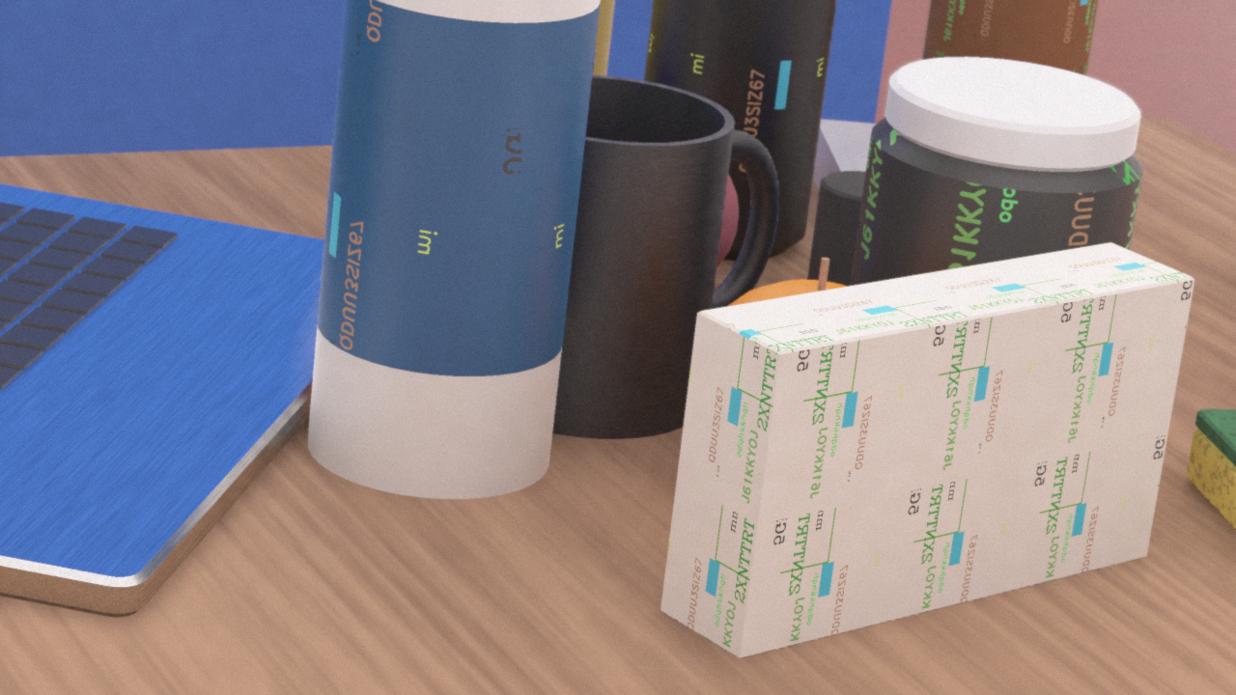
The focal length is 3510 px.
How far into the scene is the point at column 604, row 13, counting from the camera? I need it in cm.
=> 133.8 cm
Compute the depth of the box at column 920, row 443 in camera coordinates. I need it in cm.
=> 99.7 cm
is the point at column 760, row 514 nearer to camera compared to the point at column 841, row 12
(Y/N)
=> Y
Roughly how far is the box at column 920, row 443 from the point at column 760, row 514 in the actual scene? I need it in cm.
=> 6.0 cm
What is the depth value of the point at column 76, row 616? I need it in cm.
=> 95.9 cm
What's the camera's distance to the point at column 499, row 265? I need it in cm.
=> 104.4 cm
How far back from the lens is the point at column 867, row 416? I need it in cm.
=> 97.9 cm
